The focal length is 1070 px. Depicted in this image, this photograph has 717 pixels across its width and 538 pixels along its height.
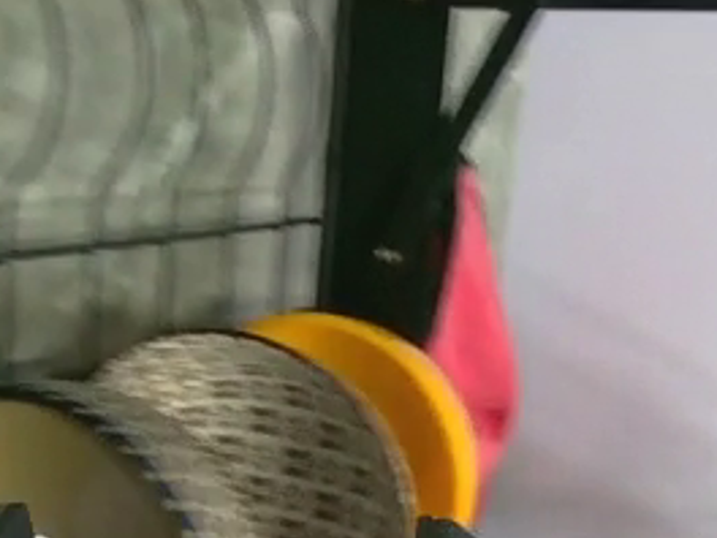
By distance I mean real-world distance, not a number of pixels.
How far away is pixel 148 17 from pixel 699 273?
1.491ft

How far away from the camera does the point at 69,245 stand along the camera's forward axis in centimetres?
32.7

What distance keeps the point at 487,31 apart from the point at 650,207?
32.2 cm

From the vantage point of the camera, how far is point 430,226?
0.41m

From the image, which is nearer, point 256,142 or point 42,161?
point 42,161

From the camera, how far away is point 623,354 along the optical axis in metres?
0.72

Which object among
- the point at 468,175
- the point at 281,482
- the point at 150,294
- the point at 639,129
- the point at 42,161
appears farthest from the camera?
the point at 639,129

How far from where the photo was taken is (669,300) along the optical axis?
2.311 ft

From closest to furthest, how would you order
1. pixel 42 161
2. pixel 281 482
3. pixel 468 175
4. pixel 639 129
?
pixel 281 482 → pixel 42 161 → pixel 468 175 → pixel 639 129

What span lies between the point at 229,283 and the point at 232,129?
58 mm

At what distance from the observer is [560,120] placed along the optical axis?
72.5cm

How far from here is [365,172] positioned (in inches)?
16.40

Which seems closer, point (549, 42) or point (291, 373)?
point (291, 373)

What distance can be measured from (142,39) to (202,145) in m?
0.05

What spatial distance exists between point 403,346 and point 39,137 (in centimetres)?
13.1

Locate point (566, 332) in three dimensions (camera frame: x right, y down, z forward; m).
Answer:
(0.139, 0.044, 0.733)

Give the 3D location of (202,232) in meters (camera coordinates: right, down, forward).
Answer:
(-0.058, -0.013, 0.391)

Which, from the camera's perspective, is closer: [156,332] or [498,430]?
[156,332]

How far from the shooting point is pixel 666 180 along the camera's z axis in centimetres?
70.1

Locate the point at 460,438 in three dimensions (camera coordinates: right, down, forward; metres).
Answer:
(0.032, 0.055, 0.344)

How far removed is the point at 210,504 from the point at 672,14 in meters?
0.56

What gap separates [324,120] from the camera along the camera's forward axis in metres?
0.43

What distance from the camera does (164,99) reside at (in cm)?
36.1
